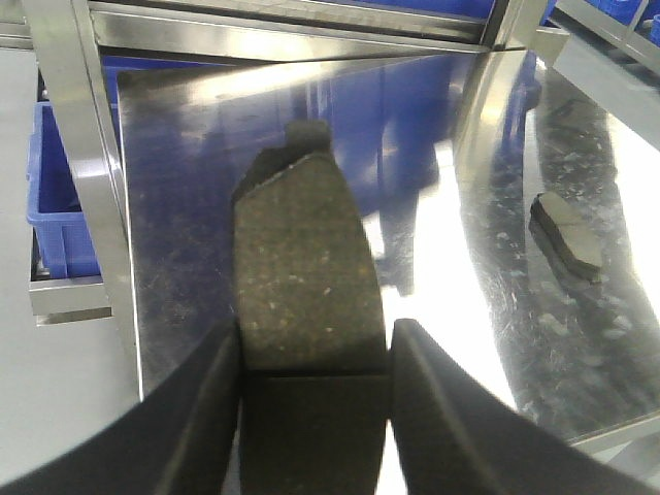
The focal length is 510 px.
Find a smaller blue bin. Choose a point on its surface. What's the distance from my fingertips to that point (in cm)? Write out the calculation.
Where the fingertips would meet: pixel (317, 353), depth ≈ 12.0 cm
Smaller blue bin: pixel (56, 217), depth ≈ 87.9 cm
Ahead = object depth - fingertip depth = 87.9 - 12.0 = 75.9 cm
Right of the fingertips ≈ -44.5 cm
Down from the fingertips ≈ -4.5 cm
Total distance = √(ahead² + right² + down²) = √(75.9² + (-44.5)² + (-4.5)²) = 88.1 cm
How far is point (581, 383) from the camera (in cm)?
37.8
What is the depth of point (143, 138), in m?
0.53
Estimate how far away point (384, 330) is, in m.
0.11
